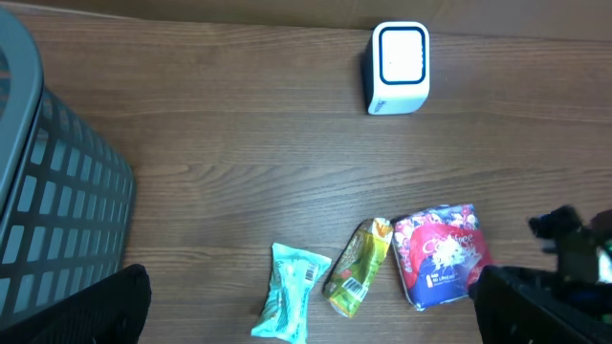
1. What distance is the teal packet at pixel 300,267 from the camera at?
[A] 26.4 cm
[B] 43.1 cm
B
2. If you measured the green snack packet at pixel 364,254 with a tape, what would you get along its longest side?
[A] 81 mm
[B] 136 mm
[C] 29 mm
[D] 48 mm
B
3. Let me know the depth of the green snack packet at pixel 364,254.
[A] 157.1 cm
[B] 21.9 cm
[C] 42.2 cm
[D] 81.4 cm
C
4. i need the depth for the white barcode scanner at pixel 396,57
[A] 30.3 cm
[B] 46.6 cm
B
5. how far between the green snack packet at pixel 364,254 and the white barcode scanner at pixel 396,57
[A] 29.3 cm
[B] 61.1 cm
A
